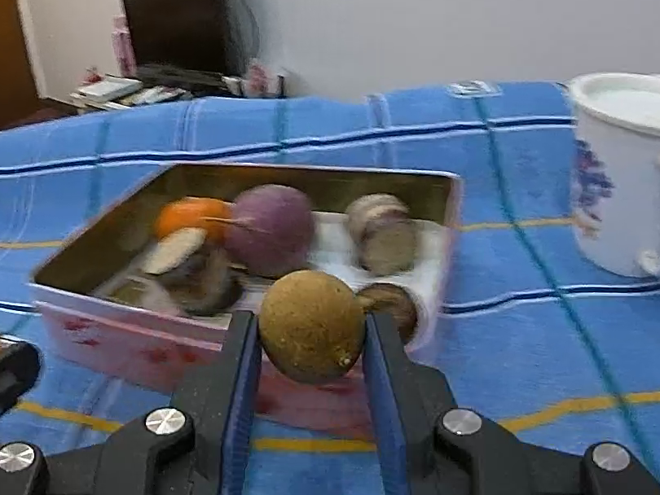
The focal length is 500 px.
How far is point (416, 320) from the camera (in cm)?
21.5
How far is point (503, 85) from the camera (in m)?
0.37
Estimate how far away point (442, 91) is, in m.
0.37
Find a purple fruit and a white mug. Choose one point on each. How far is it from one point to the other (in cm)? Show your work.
Purple fruit: pixel (271, 225), depth ≈ 26.0 cm
White mug: pixel (643, 130), depth ≈ 19.7 cm
Gap across the image ≈ 18.4 cm
Depth gap = 26.0 - 19.7 = 6.3 cm
Total distance = sqrt(gap across the image^2 + depth gap^2) = sqrt(18.4^2 + 6.3^2) = 19.4 cm
